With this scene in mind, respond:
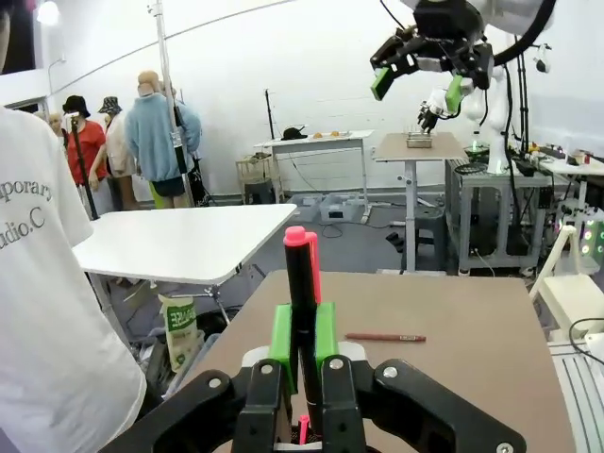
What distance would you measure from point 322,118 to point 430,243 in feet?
7.03

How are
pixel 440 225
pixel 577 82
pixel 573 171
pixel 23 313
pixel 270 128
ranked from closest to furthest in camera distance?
pixel 23 313 < pixel 573 171 < pixel 440 225 < pixel 577 82 < pixel 270 128

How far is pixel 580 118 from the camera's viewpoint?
1.68 meters

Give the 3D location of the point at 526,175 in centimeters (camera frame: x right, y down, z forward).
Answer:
(148.8, -38.6, 192.4)

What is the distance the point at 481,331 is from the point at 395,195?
3768mm

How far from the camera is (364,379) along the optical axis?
0.343 feet

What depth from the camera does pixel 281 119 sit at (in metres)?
4.14

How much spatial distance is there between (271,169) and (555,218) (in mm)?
3109

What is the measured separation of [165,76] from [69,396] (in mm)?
1665

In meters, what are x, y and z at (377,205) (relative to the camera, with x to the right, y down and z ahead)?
(0.885, -0.330, 4.018)

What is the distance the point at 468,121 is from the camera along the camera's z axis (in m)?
3.37

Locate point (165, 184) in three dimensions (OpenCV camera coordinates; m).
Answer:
(-1.083, -0.381, 2.535)

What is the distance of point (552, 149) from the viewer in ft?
6.71

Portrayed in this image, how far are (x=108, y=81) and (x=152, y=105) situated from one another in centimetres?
331.6

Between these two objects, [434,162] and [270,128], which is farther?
[270,128]

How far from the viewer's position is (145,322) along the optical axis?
2.28 m

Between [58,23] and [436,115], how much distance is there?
636.0cm

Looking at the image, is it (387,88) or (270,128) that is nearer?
(387,88)

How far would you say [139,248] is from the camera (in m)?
1.12

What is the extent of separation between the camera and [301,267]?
0.446 ft

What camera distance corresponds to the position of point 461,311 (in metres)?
0.60

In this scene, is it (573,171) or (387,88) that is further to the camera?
(573,171)

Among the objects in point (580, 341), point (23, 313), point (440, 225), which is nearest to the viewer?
point (23, 313)
